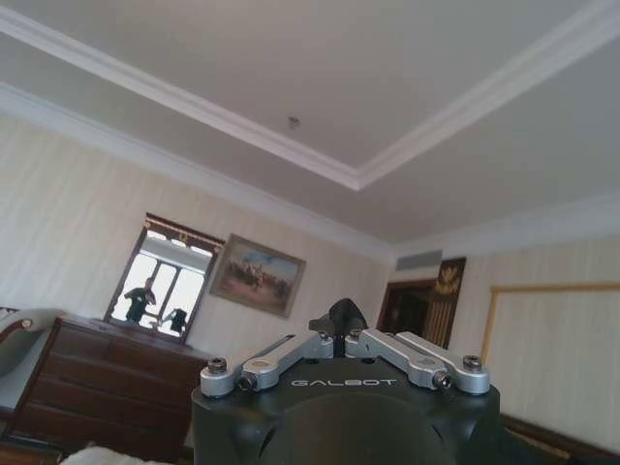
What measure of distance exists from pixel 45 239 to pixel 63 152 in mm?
742

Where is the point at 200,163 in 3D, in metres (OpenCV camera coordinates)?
(-0.996, -0.666, 3.434)

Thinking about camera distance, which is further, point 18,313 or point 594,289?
point 18,313

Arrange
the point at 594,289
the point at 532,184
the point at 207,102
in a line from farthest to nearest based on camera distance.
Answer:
the point at 207,102, the point at 532,184, the point at 594,289

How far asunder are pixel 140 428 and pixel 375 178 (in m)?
2.440

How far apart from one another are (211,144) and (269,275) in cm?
132.1

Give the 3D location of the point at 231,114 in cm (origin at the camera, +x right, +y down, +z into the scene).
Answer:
(-56.0, -86.0, 268.0)

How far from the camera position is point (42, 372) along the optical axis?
2563 mm

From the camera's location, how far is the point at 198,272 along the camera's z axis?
11.136ft

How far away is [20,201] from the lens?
302.2 cm

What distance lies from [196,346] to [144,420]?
74.1cm

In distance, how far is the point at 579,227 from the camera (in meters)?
2.223

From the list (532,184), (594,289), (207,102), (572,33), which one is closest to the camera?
(572,33)

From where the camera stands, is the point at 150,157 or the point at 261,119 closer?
the point at 261,119

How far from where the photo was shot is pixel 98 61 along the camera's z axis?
245.1 cm

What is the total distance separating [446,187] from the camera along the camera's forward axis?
2586 millimetres

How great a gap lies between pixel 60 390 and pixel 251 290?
161.1cm

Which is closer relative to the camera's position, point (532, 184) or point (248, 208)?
point (532, 184)

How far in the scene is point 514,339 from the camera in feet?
7.686

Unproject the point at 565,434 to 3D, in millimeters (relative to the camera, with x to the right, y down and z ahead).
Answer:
(1245, 965, 1855)

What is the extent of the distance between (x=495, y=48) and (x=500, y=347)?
1759 mm

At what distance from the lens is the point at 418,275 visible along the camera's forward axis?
355.3 centimetres

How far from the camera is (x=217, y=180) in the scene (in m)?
3.591
